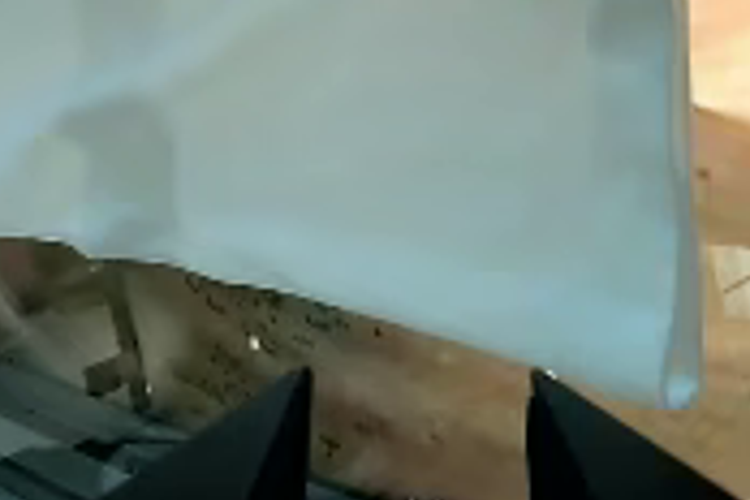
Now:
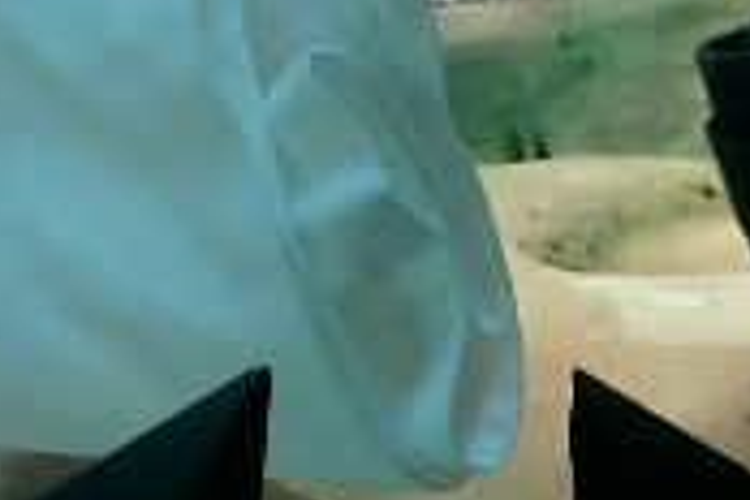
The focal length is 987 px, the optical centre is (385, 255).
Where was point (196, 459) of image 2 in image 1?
on the gripper
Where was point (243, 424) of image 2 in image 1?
on the gripper
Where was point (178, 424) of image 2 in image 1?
on the gripper
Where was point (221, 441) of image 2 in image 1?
on the gripper
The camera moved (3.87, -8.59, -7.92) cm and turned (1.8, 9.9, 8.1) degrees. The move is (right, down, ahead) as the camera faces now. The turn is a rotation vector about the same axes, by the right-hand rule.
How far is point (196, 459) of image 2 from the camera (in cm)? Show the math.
In image 1: it moves with the camera, so can't triangulate
Estimated depth ≈ 12.1 cm
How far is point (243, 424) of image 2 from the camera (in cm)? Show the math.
In image 1: it moves with the camera, so can't triangulate
Estimated depth ≈ 13.7 cm
